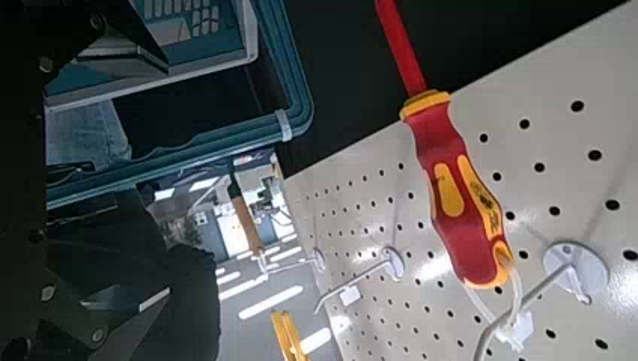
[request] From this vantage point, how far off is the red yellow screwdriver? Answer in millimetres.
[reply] about 150 mm
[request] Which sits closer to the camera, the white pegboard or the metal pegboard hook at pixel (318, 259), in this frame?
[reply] the white pegboard
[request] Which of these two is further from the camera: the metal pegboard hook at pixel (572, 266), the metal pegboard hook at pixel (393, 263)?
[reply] the metal pegboard hook at pixel (393, 263)
